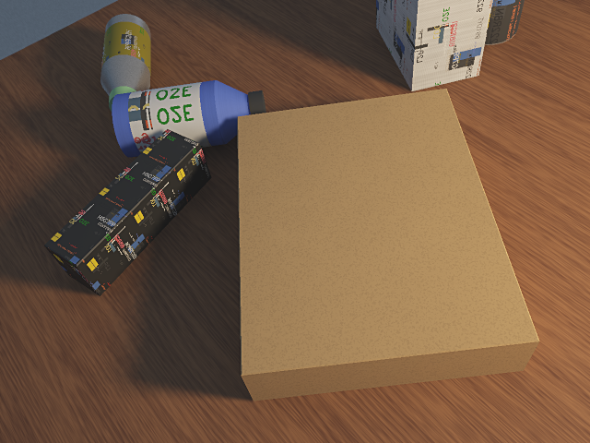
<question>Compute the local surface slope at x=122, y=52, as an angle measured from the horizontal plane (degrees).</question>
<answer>10</answer>
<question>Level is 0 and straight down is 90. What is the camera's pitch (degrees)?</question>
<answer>53</answer>
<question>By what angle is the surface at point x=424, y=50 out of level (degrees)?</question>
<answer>90</answer>
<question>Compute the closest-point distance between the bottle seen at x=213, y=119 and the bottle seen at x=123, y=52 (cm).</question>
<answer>0.6</answer>
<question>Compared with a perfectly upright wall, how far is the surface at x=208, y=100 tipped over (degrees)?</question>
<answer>65</answer>
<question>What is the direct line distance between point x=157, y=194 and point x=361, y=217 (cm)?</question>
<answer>17.3</answer>
